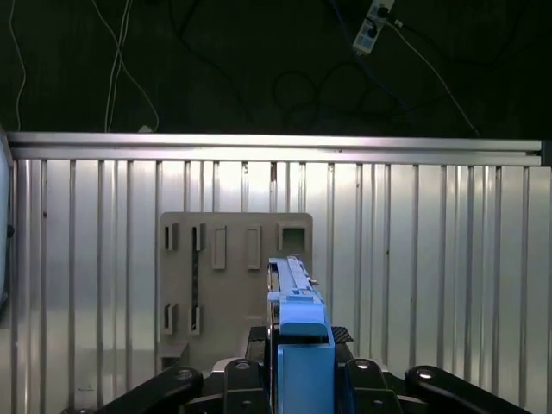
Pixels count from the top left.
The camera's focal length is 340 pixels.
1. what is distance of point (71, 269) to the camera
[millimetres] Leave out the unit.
474
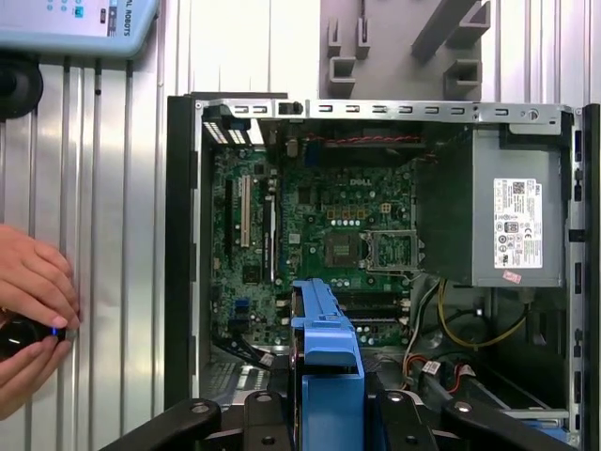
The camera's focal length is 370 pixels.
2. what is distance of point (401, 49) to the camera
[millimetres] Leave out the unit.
476
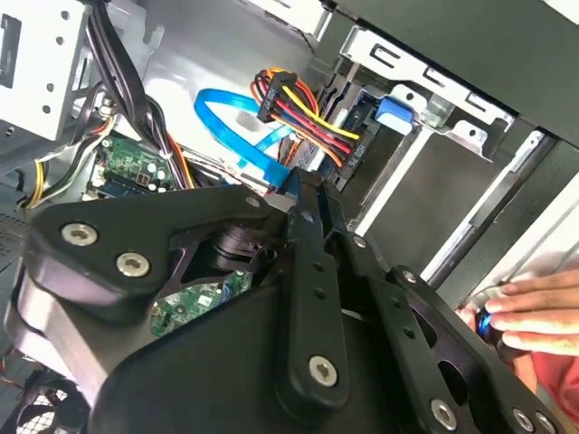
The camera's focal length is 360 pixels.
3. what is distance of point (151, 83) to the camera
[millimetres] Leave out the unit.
306
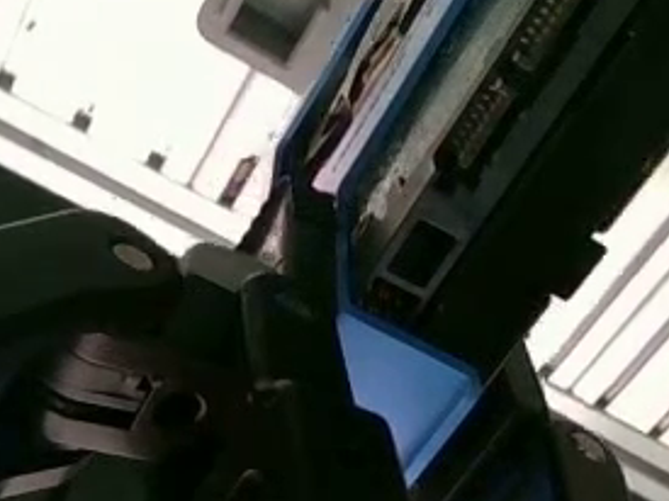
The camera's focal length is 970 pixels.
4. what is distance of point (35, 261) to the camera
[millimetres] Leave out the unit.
99
